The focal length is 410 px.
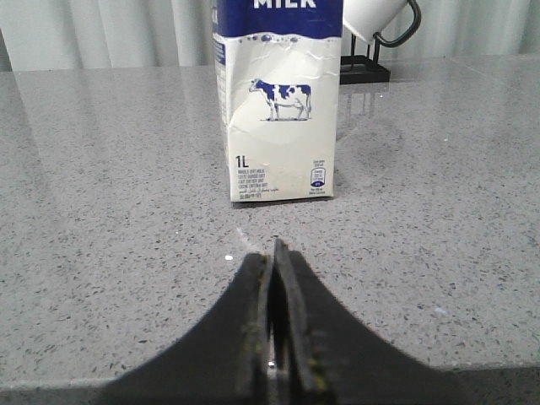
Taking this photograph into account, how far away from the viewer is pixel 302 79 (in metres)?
0.25

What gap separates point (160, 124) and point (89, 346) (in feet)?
0.99

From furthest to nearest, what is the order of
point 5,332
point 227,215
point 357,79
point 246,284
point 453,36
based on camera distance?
point 453,36 > point 357,79 > point 227,215 > point 5,332 > point 246,284

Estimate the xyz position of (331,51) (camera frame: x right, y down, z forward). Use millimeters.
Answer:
(36, -78, 246)

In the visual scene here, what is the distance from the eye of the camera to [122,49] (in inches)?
28.38

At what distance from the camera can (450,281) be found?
0.22m

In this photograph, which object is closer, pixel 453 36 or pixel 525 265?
pixel 525 265

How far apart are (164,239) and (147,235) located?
1.3cm

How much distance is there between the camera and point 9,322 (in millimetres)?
200

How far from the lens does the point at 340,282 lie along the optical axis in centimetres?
21.8

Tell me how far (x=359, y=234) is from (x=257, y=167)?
0.255ft

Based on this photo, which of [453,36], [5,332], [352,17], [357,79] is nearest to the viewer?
[5,332]

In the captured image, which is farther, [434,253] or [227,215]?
[227,215]

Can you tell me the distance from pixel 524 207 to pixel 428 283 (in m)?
0.11

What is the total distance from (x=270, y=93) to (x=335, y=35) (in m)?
0.05

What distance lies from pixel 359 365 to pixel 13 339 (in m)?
0.19

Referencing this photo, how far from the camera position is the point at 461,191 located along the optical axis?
302 mm

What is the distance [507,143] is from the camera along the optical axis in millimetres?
377

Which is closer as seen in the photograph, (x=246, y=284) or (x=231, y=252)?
(x=246, y=284)

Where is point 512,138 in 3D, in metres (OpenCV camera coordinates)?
(0.224, -0.042, 0.387)

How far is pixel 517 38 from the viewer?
734 millimetres

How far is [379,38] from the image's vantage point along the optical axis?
1.794ft

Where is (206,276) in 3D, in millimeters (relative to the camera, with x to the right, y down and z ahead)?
(-35, 50, 226)
